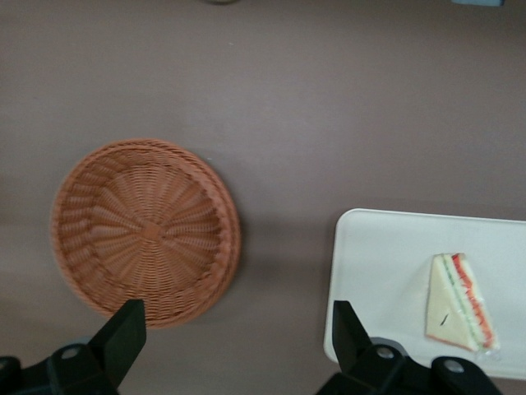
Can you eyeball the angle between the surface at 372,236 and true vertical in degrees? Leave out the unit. 89
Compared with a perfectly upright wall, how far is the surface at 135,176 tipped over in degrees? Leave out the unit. 87
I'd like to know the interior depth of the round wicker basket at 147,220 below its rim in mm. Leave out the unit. 46
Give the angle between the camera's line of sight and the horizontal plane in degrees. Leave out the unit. 84
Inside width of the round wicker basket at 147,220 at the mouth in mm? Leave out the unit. 274
